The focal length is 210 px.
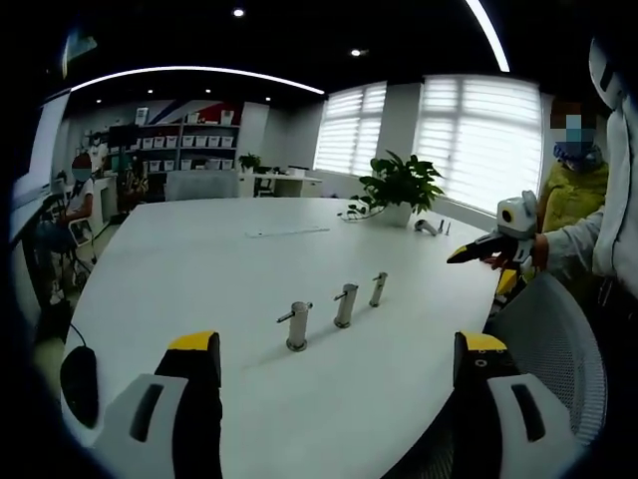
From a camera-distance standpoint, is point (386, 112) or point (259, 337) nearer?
point (259, 337)

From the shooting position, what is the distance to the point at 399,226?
998mm

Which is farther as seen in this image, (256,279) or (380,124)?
(380,124)

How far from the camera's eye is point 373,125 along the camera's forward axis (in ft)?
10.04

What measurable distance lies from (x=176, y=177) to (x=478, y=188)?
275.5 cm

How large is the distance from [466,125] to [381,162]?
6.553 feet

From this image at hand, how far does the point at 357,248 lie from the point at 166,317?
50.5 cm

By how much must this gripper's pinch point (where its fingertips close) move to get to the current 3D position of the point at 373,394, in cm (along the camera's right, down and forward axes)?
(4.0, 10.6, 6.9)

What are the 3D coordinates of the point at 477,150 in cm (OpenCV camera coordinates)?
(168.9, -109.6, 187.5)

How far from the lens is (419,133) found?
2.43 meters

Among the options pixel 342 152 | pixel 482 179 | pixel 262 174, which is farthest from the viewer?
pixel 342 152

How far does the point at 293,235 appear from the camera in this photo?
63.7 cm

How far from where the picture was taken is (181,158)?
11.823 ft

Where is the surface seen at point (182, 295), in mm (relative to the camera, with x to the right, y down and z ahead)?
(-244, 85, 270)

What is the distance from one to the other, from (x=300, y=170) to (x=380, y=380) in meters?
3.93

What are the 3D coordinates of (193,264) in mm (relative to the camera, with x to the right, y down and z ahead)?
(-287, 44, 363)

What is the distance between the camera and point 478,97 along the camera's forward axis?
1661 mm

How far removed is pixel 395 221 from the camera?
97.6cm

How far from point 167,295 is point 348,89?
444.2 cm

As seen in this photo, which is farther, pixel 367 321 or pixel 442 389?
pixel 367 321

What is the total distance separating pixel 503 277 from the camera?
0.24 m

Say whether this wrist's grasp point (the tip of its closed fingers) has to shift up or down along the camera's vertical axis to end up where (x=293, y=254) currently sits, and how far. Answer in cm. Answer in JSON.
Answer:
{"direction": "up", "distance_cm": 3.1}

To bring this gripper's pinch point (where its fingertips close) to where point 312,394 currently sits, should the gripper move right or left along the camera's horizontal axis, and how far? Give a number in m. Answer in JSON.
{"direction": "left", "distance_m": 0.025}

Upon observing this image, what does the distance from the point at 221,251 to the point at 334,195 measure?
3509mm

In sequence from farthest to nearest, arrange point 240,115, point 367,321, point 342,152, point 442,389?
point 240,115 > point 342,152 > point 367,321 > point 442,389

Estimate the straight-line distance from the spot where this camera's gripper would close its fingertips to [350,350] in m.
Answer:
0.16

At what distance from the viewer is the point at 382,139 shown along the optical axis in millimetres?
2877
